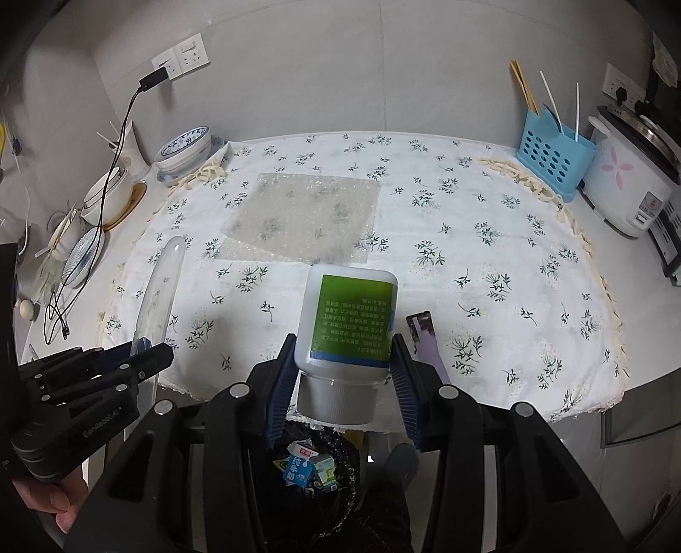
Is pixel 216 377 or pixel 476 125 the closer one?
pixel 216 377

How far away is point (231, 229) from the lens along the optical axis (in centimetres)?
39.1

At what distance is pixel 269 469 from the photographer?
532 mm

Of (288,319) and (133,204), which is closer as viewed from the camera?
(288,319)

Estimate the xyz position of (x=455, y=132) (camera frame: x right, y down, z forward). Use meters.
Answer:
(0.245, -0.328, 0.492)

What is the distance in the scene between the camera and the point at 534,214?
356 millimetres

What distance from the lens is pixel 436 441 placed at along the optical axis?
61mm

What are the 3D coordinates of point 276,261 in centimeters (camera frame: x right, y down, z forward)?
(-9.4, -2.1, 34.5)

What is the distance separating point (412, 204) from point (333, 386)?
341 millimetres

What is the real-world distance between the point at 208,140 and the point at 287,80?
0.225 m

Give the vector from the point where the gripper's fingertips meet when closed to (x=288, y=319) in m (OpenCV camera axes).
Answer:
(-0.068, 0.012, 0.166)

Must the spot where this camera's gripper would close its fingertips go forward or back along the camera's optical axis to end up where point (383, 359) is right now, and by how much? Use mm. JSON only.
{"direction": "back", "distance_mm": 28}

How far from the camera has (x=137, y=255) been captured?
38.2cm

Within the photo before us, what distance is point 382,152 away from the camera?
475 mm

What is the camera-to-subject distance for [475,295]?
29.1 cm

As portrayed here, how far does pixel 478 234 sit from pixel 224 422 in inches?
14.70

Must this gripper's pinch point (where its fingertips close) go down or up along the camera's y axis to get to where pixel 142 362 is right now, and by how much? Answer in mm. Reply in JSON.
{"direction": "down", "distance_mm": 20}

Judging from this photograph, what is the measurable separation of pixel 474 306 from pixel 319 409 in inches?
9.63

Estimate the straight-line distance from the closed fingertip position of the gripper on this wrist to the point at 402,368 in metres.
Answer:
0.042

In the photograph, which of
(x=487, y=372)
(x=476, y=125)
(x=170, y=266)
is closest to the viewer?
(x=170, y=266)

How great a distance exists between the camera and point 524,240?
1.077ft

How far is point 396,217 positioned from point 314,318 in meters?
0.297

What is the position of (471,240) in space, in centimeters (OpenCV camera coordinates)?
(17.4, -5.2, 33.6)

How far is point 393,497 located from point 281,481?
387mm

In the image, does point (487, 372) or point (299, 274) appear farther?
point (299, 274)

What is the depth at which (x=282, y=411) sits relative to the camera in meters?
0.081

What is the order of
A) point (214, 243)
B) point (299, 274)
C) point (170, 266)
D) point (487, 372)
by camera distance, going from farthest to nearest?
point (214, 243) → point (299, 274) → point (487, 372) → point (170, 266)
